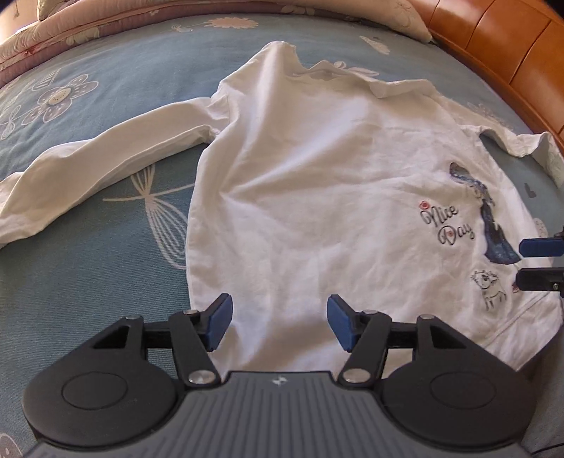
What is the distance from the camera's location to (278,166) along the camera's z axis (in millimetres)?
235

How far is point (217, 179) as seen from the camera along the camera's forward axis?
21.0cm

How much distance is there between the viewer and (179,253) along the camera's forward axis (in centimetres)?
19.0

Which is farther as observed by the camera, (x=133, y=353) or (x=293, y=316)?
(x=293, y=316)

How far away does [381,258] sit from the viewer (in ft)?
0.67

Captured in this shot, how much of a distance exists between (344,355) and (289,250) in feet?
0.28

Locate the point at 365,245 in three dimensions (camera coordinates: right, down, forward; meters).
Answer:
(0.070, 0.006, 0.207)

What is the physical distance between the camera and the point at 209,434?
0.04 metres

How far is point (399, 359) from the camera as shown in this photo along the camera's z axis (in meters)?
0.15

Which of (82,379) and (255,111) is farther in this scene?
(255,111)

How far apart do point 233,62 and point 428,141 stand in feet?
1.07

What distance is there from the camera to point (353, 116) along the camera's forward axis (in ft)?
0.98

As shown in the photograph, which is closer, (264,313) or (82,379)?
(82,379)

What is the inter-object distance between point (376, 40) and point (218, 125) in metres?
0.66

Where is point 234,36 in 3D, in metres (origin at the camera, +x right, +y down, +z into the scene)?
(-0.098, -0.440, 0.441)

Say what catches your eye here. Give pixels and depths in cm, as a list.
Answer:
- blue flowered bedsheet (106, 106): 27.6 cm
- white long-sleeved shirt (317, 183): 23.2 cm

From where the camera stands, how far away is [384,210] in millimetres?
227

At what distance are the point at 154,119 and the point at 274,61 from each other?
0.590 ft
